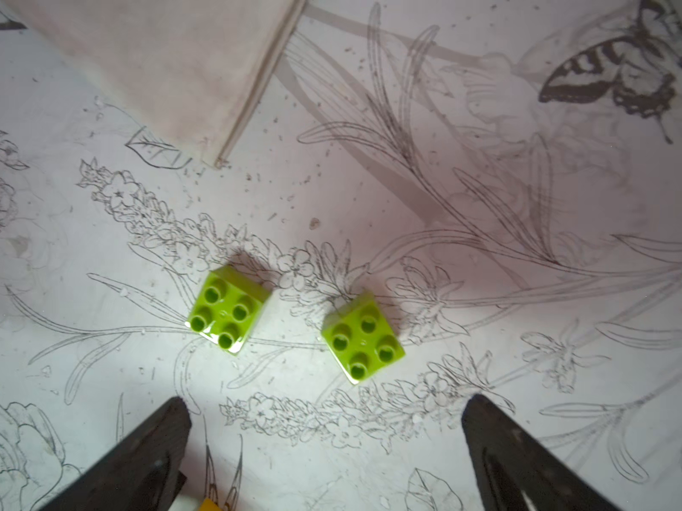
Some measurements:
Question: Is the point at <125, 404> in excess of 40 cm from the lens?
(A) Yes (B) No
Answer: (B) No

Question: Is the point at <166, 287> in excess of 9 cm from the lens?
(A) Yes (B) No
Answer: (A) Yes

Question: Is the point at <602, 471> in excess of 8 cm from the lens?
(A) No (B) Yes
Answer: (B) Yes

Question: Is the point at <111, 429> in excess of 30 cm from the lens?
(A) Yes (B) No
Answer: (B) No

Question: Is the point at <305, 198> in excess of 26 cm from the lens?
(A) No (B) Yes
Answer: (A) No

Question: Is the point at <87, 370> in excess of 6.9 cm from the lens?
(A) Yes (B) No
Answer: (A) Yes

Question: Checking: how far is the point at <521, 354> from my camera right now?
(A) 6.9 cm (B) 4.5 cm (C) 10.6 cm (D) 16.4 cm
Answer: (D) 16.4 cm

